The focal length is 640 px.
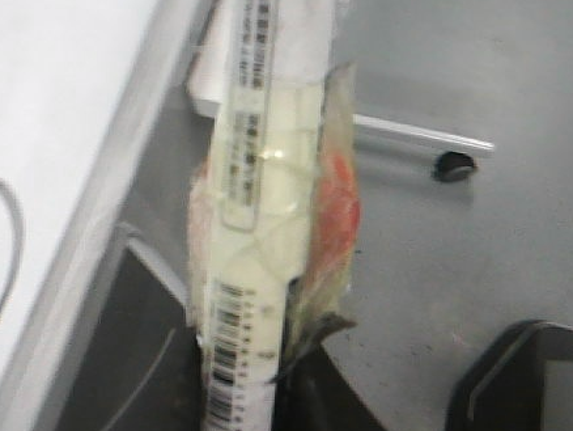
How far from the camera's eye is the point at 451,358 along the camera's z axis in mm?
1036

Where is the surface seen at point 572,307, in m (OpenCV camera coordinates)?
(0.442, 0.141, 1.049)

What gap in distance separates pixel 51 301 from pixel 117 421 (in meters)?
0.179

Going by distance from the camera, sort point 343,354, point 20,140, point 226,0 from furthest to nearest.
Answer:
1. point 343,354
2. point 226,0
3. point 20,140

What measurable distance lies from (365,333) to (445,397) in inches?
5.87

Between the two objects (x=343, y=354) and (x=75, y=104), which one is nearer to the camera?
(x=75, y=104)

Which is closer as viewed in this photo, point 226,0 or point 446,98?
point 226,0

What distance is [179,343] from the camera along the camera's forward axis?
10.4 cm

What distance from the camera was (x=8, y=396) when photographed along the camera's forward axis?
0.768 feet

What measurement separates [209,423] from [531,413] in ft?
2.735

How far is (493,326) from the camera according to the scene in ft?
3.444

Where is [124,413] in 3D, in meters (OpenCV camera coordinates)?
(-0.021, 0.025, 0.083)

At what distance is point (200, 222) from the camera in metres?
0.100

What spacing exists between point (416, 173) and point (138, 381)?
77.5 cm

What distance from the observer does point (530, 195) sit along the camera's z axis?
112.6cm

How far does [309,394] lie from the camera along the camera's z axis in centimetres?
9.1

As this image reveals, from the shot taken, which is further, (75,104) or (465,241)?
(465,241)

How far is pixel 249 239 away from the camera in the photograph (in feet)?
0.305

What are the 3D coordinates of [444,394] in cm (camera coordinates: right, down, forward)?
(23.8, 27.2, 101.6)

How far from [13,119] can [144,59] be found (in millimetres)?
68

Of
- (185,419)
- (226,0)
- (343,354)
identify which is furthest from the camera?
(343,354)

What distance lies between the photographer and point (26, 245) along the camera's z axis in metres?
0.241

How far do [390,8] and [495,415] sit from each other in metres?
0.803
